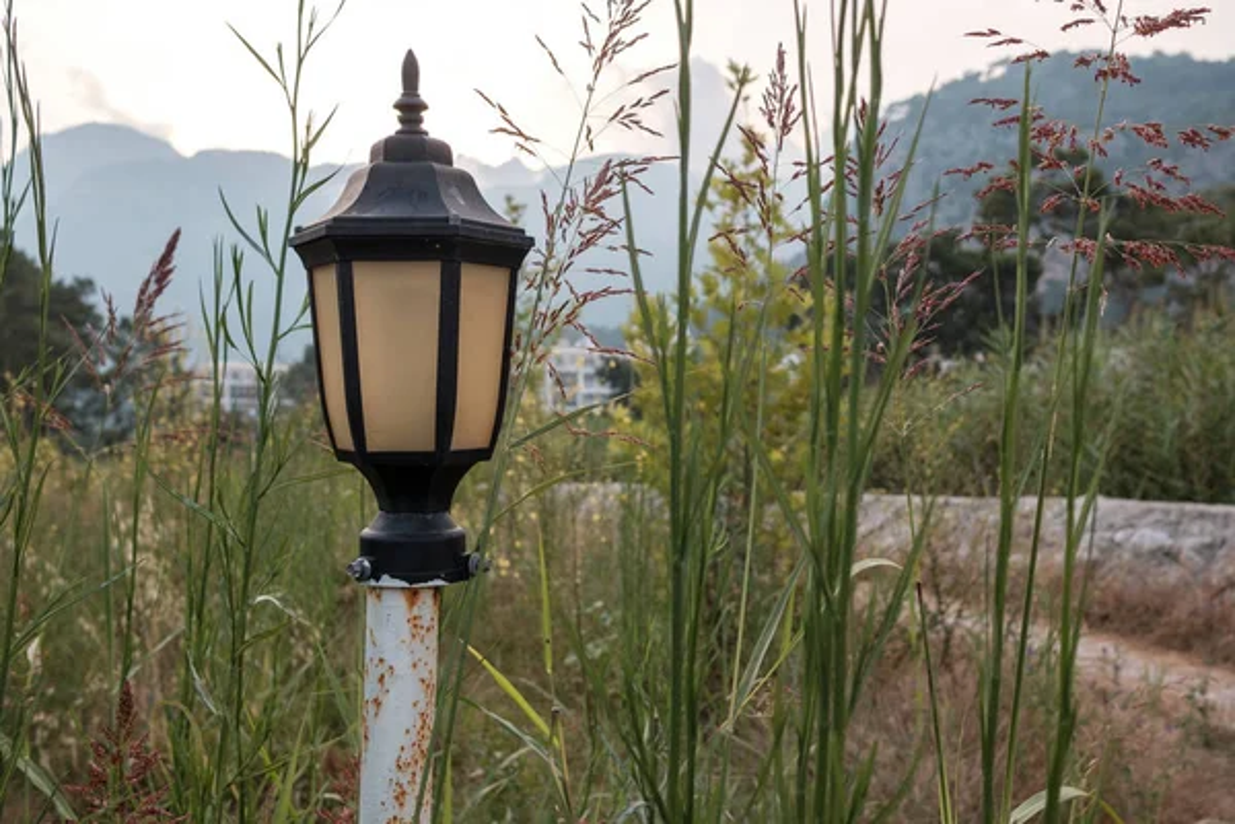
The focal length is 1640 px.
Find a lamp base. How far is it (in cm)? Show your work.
Position in the image: (412, 551)
Edge pixels: (361, 551), (466, 551)
Size in pixels = 466 − 361 = 105 px
Actual size ≈ 8.3 cm
Distance = focal length × actual size ÷ size in pixels = 1640 × 8.3 ÷ 105 = 129.6 cm
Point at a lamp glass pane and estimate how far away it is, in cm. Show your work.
Position in the image: (398, 351)
Edge pixels: (396, 262), (400, 450)
Size in pixels = √((400 − 396)² + (450 − 262)²) = 188 px
Actual size ≈ 14.8 cm
Distance = focal length × actual size ÷ size in pixels = 1640 × 14.8 ÷ 188 = 129.1 cm
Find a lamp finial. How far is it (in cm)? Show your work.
Position in the image: (410, 97)
Edge pixels: (410, 50), (412, 132)
Size in pixels = √((412 − 410)² + (132 − 50)²) = 82 px
Actual size ≈ 7.0 cm
Distance = focal length × actual size ÷ size in pixels = 1640 × 7.0 ÷ 82 = 140.0 cm
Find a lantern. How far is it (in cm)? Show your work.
Position in the image: (414, 340)
Edge pixels: (410, 52), (414, 584)
Size in pixels = √((414 − 410)² + (584 − 52)²) = 532 px
Actual size ≈ 42.2 cm
Distance = focal length × actual size ÷ size in pixels = 1640 × 42.2 ÷ 532 = 130.1 cm
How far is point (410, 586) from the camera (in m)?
1.283
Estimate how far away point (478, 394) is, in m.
1.334
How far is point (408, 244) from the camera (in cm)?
127.6
